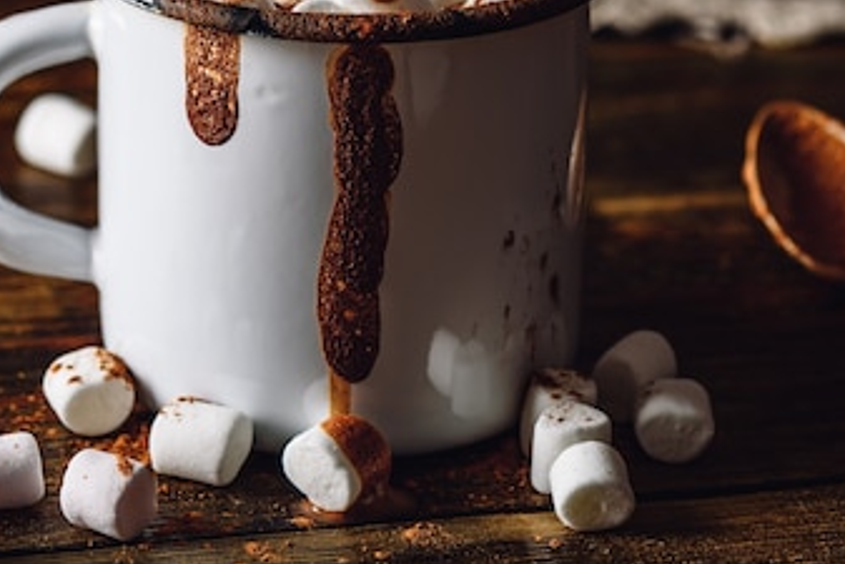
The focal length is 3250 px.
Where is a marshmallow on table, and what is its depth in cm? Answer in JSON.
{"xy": [337, 462], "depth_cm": 51.7}
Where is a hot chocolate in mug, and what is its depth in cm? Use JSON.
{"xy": [314, 174], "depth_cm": 51.4}
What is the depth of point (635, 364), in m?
0.55
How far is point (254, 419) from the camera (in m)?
0.53
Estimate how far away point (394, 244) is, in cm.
51.6
